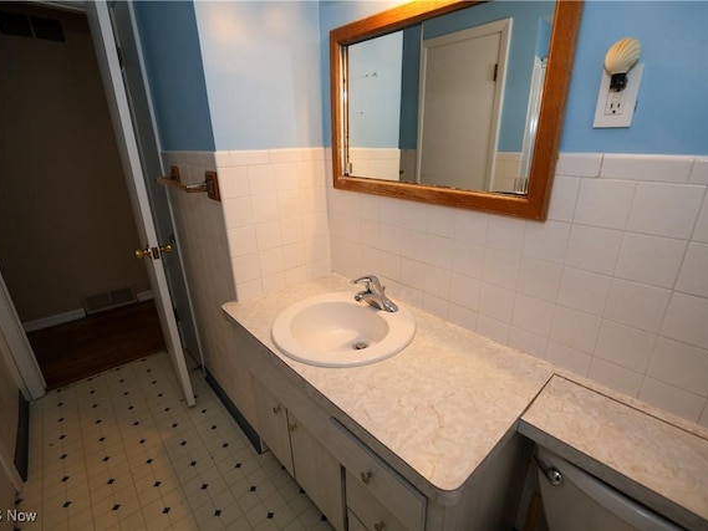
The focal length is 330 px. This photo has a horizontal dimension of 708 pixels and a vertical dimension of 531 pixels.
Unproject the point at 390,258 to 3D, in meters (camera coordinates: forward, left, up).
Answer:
(1.23, -0.14, 0.03)

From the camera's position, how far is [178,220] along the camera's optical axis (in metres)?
1.67

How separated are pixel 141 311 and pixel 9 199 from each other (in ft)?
3.77

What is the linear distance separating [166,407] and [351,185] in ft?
5.33

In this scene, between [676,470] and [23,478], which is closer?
[676,470]

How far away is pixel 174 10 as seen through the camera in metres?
1.09

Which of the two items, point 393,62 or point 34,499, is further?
point 34,499

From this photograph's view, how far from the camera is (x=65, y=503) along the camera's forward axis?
4.52 ft

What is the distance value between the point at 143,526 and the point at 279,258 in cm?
115

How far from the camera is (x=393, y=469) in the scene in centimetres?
72

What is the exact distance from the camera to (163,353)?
2.31 meters

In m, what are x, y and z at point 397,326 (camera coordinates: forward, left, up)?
(1.07, -0.15, -0.20)

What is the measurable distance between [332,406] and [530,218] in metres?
0.69

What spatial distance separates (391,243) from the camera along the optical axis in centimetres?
121

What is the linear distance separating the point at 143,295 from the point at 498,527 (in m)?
3.18

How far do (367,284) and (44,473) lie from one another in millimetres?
1699

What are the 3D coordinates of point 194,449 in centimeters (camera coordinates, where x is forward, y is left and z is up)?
(161, 77, -89)

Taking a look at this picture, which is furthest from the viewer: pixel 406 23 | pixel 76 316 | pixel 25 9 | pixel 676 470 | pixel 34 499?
pixel 76 316

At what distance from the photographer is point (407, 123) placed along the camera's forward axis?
43.9 inches

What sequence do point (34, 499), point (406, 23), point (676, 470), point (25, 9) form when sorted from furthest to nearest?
point (25, 9) → point (34, 499) → point (406, 23) → point (676, 470)

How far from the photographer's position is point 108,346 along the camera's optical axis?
95.4 inches

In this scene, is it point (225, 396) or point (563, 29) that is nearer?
point (563, 29)

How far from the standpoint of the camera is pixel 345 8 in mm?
1105
